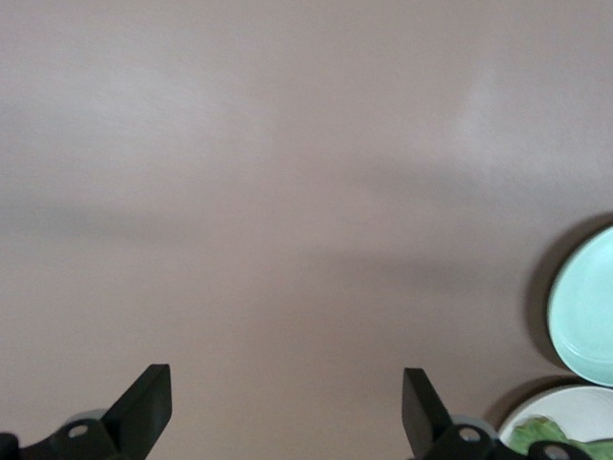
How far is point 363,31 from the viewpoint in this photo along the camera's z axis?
0.37 meters

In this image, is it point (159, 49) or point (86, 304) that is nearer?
point (159, 49)

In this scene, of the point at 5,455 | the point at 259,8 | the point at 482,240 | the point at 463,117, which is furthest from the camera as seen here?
the point at 482,240

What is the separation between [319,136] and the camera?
39.2 cm

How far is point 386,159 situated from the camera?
39.8 centimetres

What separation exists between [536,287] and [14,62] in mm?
574

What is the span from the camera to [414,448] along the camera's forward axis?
13.2 cm

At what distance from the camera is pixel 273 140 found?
0.39 m

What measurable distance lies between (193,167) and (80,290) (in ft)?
0.60

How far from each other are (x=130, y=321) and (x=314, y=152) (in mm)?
268

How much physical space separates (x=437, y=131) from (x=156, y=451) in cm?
48.3

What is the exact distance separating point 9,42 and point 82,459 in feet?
1.36

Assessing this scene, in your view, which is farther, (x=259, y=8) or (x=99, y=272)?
(x=99, y=272)

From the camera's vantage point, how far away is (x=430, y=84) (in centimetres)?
38.4

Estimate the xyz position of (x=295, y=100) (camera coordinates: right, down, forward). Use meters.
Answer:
(-0.011, -0.125, 0.384)

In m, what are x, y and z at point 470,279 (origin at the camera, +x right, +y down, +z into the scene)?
(0.180, 0.054, 0.428)

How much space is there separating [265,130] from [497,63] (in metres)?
0.23

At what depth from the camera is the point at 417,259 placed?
42.1 cm

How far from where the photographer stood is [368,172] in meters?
0.40

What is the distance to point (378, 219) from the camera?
0.41 meters

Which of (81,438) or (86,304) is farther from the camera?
(86,304)

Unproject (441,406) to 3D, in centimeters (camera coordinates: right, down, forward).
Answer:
(4.2, 5.5, 12.1)

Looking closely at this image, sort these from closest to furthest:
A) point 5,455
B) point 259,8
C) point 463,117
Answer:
point 5,455
point 259,8
point 463,117
